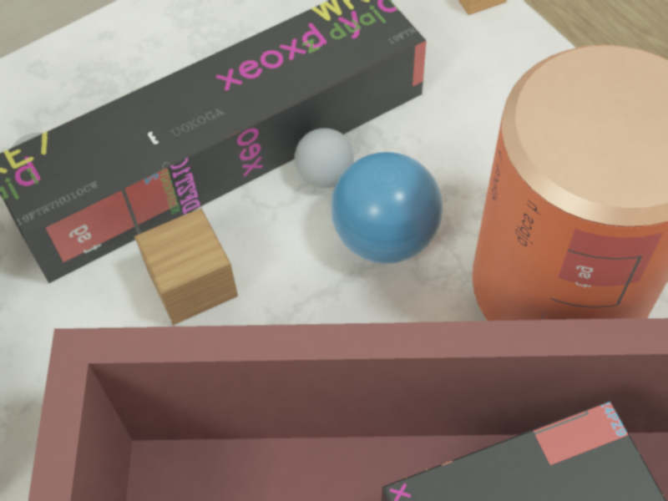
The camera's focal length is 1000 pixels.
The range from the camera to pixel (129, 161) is forty-one centimetres.
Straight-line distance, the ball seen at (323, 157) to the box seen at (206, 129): five centimetres.
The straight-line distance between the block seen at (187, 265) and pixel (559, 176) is fifteen centimetres.
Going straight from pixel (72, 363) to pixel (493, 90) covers twenty-five centimetres.
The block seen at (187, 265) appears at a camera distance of thirty-nine centimetres.
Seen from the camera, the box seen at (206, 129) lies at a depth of forty-one centimetres.
